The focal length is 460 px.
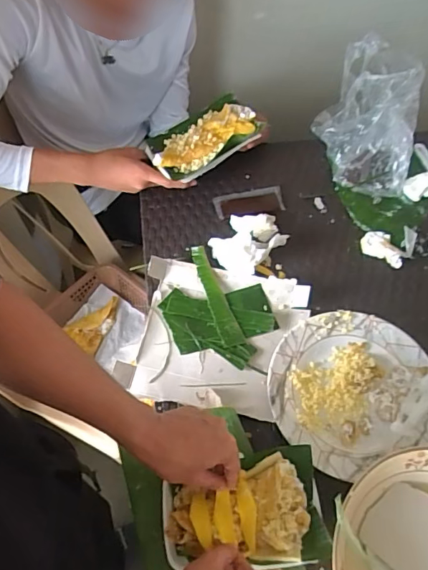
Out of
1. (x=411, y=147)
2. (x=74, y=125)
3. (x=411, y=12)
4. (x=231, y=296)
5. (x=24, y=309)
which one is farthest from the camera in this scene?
(x=411, y=12)

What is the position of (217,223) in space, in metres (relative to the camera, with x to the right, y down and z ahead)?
(0.005, -0.100, 0.748)

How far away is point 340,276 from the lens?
0.699 meters

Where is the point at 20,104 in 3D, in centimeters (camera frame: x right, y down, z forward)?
(-35.4, -33.0, 83.9)

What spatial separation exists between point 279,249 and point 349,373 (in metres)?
0.217

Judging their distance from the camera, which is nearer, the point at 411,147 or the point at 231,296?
the point at 231,296

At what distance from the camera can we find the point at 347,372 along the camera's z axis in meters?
0.610

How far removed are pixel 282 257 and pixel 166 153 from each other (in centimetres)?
24.8

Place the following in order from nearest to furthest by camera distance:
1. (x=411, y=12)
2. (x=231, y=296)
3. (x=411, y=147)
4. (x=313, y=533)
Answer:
(x=313, y=533), (x=231, y=296), (x=411, y=147), (x=411, y=12)

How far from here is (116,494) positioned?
3.736 feet

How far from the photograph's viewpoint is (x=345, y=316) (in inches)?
25.35

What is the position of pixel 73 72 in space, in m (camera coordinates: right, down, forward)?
(-0.245, -0.370, 0.801)

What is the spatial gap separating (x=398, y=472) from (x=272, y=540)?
16.5cm

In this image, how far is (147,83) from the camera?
89.5 centimetres

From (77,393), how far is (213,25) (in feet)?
2.821

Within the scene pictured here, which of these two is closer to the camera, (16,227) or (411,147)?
(411,147)

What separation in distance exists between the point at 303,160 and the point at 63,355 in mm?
565

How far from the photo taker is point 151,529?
20.60 inches

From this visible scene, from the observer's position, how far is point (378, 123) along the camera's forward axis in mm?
742

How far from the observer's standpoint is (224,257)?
69.4cm

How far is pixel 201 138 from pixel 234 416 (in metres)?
0.443

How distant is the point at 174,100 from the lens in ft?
3.156

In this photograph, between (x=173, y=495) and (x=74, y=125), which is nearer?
(x=173, y=495)
